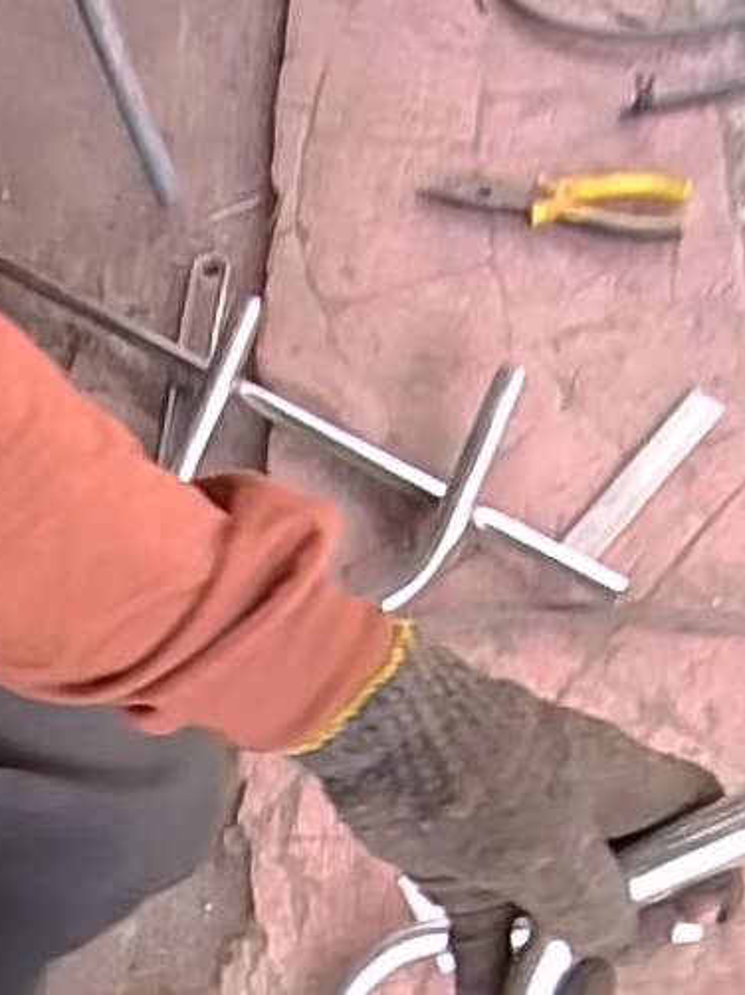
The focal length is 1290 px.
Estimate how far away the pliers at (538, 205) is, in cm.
93.3
